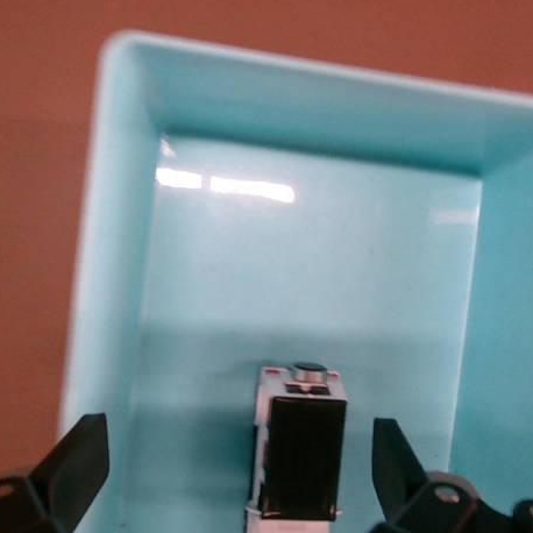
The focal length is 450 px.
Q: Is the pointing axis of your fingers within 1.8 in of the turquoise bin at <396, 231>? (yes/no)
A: No.
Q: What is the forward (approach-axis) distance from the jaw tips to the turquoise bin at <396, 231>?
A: It's 14.9 cm.
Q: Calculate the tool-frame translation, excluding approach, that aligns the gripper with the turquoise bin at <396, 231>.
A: The gripper should go 9.5 cm right and 6.6 cm up.
